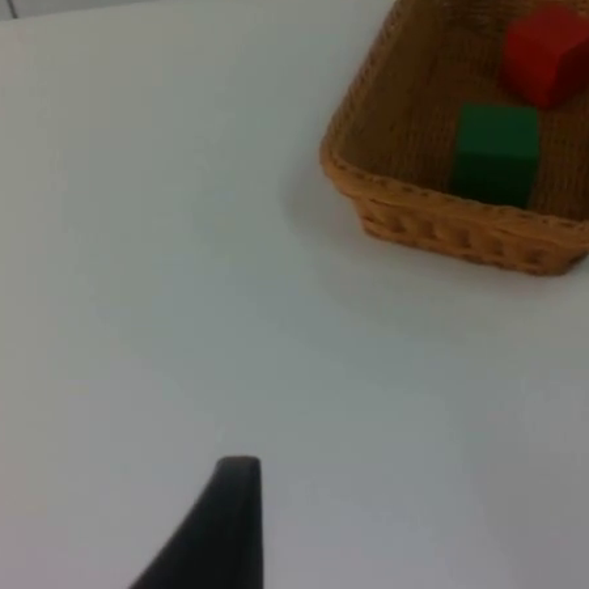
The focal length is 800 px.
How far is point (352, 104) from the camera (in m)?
0.524
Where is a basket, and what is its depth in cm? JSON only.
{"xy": [474, 229], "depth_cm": 47.0}
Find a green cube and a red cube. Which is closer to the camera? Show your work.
Green cube: at (496, 153), depth ~ 48.9 cm
Red cube: at (551, 53), depth ~ 56.0 cm
Compare the depths: 48.9 < 56.0
Closer to the camera: green cube
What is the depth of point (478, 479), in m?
0.423
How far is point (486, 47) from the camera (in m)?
0.649
